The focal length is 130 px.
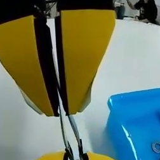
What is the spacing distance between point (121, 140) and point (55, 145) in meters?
0.083

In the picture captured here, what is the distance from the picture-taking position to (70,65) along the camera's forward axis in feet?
0.177

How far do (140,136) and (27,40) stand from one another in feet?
0.605

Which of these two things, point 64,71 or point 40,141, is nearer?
point 64,71

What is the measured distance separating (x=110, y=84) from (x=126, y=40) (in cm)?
27.4

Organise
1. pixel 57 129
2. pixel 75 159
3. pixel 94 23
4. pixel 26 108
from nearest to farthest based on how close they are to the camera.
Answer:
pixel 94 23
pixel 75 159
pixel 57 129
pixel 26 108

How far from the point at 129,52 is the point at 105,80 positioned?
0.568 ft

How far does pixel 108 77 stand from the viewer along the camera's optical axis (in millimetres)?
274

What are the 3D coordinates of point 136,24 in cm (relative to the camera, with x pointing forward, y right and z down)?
(71.5, 33.8, -34.2)

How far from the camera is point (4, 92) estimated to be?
0.748 ft

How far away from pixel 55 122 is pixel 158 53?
402mm

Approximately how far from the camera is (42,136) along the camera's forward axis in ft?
0.541

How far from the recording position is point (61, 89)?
0.199 ft

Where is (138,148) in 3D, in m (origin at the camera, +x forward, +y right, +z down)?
(0.150, 0.079, 0.089)

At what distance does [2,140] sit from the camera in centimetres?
15.3

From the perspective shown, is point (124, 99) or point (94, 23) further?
point (124, 99)

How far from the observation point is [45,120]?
0.186 m

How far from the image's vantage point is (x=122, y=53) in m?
0.368

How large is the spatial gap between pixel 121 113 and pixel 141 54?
0.274 metres

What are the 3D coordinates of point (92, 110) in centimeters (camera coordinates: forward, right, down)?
(20.5, 1.9, 4.8)

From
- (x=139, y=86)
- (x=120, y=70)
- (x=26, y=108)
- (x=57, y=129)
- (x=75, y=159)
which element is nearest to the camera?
(x=75, y=159)

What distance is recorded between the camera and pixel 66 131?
0.174 meters

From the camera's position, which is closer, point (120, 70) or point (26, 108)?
point (26, 108)
